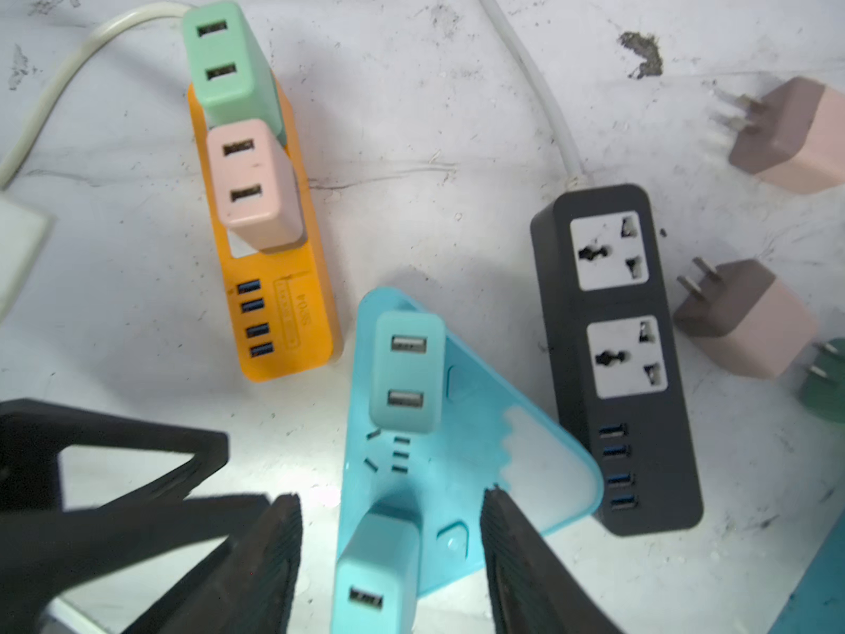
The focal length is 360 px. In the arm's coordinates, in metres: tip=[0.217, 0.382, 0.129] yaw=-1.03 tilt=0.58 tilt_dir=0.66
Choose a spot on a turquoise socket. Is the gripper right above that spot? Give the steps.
Turquoise socket: pixel (410, 348)
Where the gripper would land: (395, 437)
Gap right in the image ~ 0.008 m
Gap up in the image ~ 0.040 m
Image right, in the arm's axes = (cos(yaw), sin(yaw)) = (cos(-1.03), sin(-1.03)) = (0.515, -0.857)
Image up, in the arm's axes = (-sin(yaw), cos(yaw)) = (0.857, 0.515)
Move = gap right * image right + gap up * image up = 0.008 * (0.515, -0.857) + 0.040 * (0.857, 0.515) = (0.038, 0.014) m
Goal = tip + move = (0.217, 0.382) + (0.038, 0.014) = (0.255, 0.396) m
Distance to move = sqrt(0.038**2 + 0.014**2) = 0.040 m
Lined up (within 0.02 m)? 0.040 >= 0.02, so no
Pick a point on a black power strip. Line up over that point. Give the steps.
Black power strip: pixel (621, 403)
Where the gripper would land: (395, 437)
Gap right in the image ~ 0.109 m
Gap up in the image ~ 0.015 m
Image right, in the arm's axes = (cos(yaw), sin(yaw)) = (cos(-1.03), sin(-1.03)) = (0.515, -0.857)
Image up, in the arm's axes = (-sin(yaw), cos(yaw)) = (0.857, 0.515)
Move = gap right * image right + gap up * image up = 0.109 * (0.515, -0.857) + 0.015 * (0.857, 0.515) = (0.069, -0.086) m
Goal = tip + move = (0.217, 0.382) + (0.069, -0.086) = (0.286, 0.296) m
Distance to move = sqrt(0.069**2 + (-0.086)**2) = 0.110 m
Lined up already (within 0.02 m)? 0.110 >= 0.02, so no
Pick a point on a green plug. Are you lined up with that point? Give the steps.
Green plug: pixel (233, 80)
Where the gripper would land: (395, 437)
Gap right in the image ~ -0.063 m
Gap up in the image ~ 0.140 m
Image right, in the arm's axes = (cos(yaw), sin(yaw)) = (cos(-1.03), sin(-1.03)) = (0.515, -0.857)
Image up, in the arm's axes = (-sin(yaw), cos(yaw)) = (0.857, 0.515)
Move = gap right * image right + gap up * image up = -0.063 * (0.515, -0.857) + 0.140 * (0.857, 0.515) = (0.088, 0.126) m
Goal = tip + move = (0.217, 0.382) + (0.088, 0.126) = (0.305, 0.508) m
Distance to move = sqrt(0.088**2 + 0.126**2) = 0.154 m
Lined up (within 0.02 m)? 0.154 >= 0.02, so no
